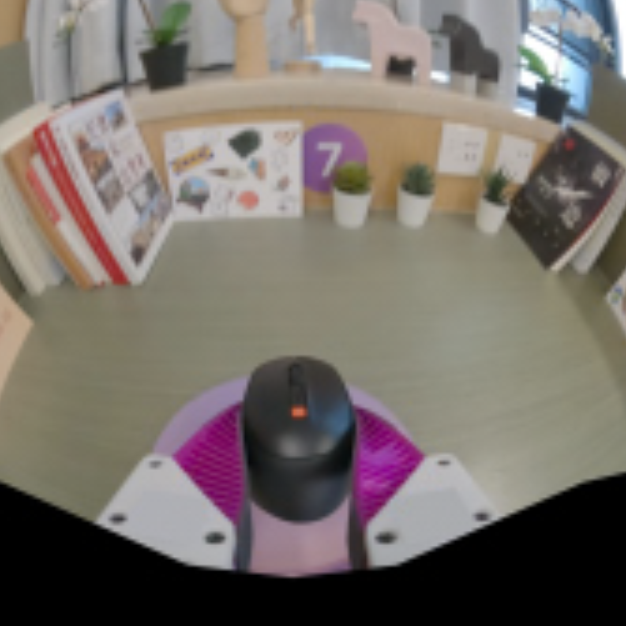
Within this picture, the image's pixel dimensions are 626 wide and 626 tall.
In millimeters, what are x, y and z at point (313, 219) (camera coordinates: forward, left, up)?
(507, -1, 148)

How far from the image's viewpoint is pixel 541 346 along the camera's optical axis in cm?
33.8

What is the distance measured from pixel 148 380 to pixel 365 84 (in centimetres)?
47.5

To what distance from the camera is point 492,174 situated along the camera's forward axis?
1.468 feet

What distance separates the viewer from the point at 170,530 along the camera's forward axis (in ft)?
0.214

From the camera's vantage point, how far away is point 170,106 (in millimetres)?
380

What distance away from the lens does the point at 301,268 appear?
42.4 cm

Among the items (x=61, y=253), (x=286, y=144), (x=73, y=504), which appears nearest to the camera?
(x=73, y=504)

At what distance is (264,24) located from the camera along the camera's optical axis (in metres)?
0.353

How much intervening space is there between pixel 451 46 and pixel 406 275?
433mm

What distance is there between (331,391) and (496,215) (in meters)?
0.492

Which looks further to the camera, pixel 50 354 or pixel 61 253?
pixel 61 253

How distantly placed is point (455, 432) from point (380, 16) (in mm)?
598

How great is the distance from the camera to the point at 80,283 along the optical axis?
1.228ft

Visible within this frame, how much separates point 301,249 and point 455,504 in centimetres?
40.8

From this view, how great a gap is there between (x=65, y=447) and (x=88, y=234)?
25.5cm

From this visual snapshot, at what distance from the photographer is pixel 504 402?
0.291 meters

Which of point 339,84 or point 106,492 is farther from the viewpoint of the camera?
point 339,84

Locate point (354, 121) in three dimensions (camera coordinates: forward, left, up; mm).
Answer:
(423, -65, 279)

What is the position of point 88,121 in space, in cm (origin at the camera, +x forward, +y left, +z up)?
(27.3, 27.1, 22.4)

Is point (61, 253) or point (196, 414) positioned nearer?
point (196, 414)

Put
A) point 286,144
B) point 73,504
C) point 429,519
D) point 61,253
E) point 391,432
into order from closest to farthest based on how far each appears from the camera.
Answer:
point 429,519, point 391,432, point 73,504, point 61,253, point 286,144

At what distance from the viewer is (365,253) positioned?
449 mm
